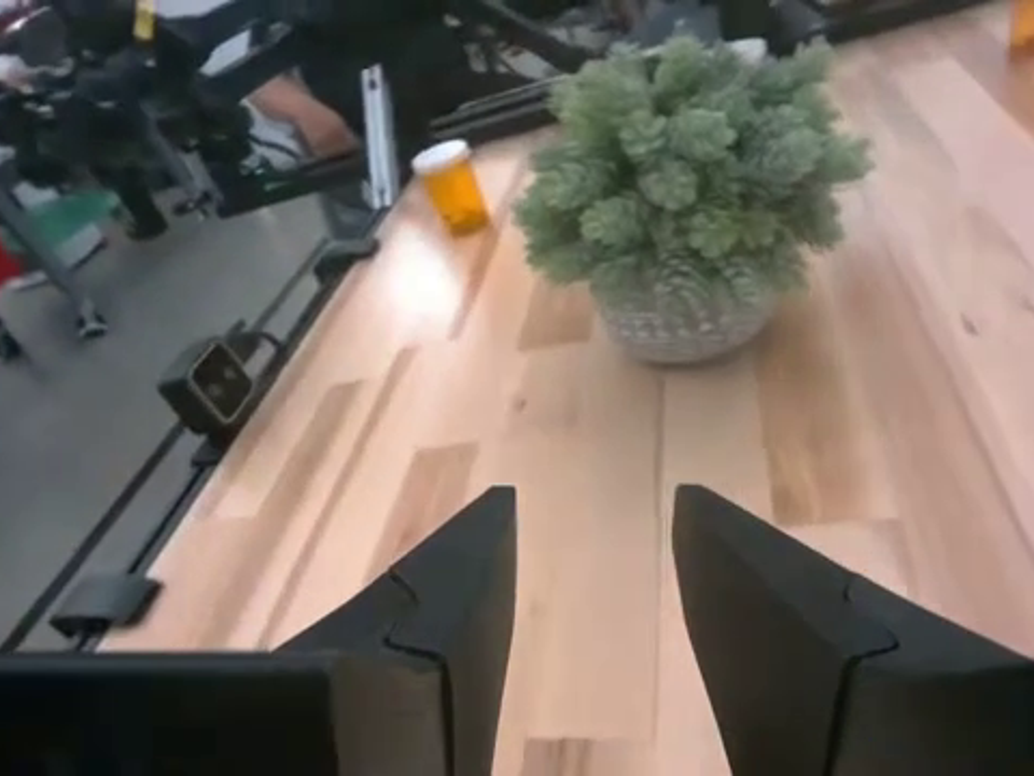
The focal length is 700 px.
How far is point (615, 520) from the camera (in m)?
0.298
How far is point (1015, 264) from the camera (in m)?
0.337
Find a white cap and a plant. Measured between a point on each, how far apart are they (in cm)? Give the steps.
White cap: pixel (449, 151), depth: about 56.1 cm
Plant: pixel (679, 201), depth: about 27.2 cm
Offset in the image plane: about 17.1 cm
Depth offset = 56.1 - 27.2 = 28.9 cm
Straight-line distance = sqrt(offset in the image plane^2 + depth offset^2) = sqrt(17.1^2 + 28.9^2) = 33.6 cm
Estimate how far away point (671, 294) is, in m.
0.288
